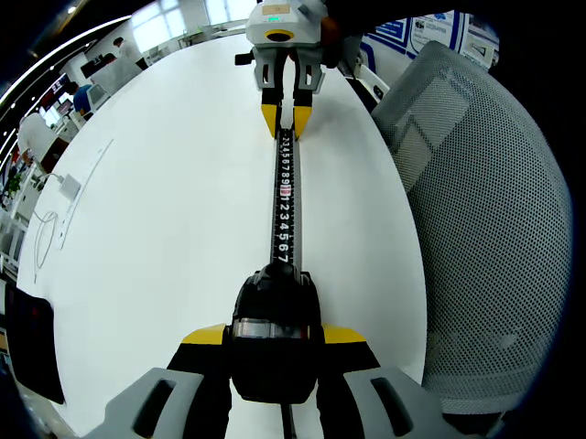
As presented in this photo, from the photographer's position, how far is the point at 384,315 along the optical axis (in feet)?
0.492

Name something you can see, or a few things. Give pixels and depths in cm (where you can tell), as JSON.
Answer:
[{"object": "blade", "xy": [284, 198], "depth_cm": 19.8}, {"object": "case", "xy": [275, 335], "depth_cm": 8.0}, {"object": "grey mesh chair", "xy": [485, 237]}]

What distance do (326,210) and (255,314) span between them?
0.448 feet

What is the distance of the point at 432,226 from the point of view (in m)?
0.186

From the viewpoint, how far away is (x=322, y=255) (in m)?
0.177

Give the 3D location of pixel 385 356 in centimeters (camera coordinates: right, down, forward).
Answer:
(9.4, 11.5, 13.4)

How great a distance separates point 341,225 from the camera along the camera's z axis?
0.189m

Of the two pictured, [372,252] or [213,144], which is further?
[213,144]

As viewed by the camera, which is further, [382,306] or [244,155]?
[244,155]

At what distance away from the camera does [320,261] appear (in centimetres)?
17.5

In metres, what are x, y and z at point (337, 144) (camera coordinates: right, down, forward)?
(0.072, -0.116, 0.237)

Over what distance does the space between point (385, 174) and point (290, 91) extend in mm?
252

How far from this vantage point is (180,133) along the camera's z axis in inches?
10.65

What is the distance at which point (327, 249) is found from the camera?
0.588 feet

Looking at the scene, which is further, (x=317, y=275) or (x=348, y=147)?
(x=348, y=147)

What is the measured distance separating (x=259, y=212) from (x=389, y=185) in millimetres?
158

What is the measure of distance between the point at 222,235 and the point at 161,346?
13.5cm

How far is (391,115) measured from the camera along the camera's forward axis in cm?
25.5
